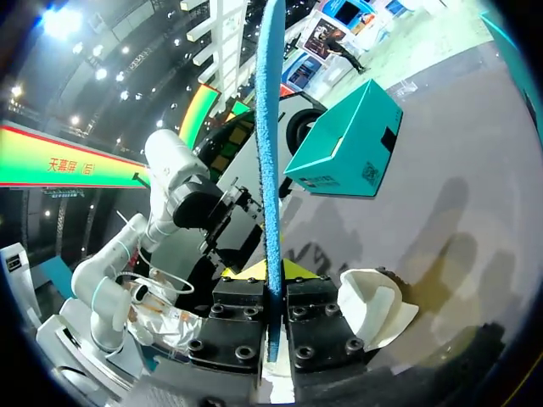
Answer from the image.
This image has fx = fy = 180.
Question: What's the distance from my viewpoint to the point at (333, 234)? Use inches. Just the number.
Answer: 16.9

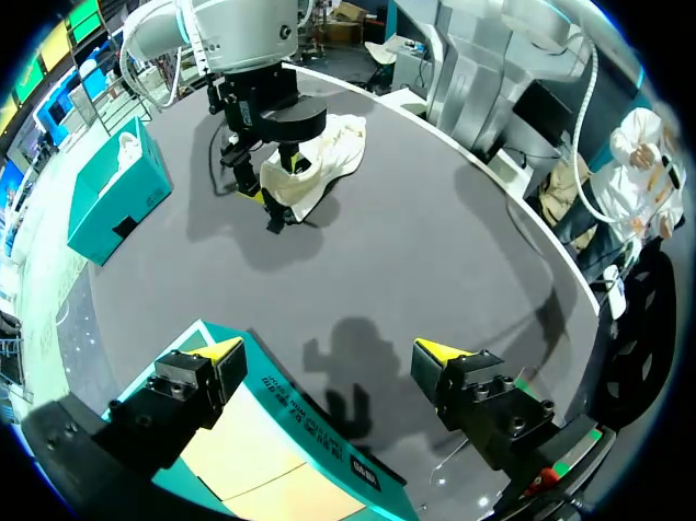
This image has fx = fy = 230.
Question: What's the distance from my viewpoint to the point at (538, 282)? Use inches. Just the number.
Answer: 14.8

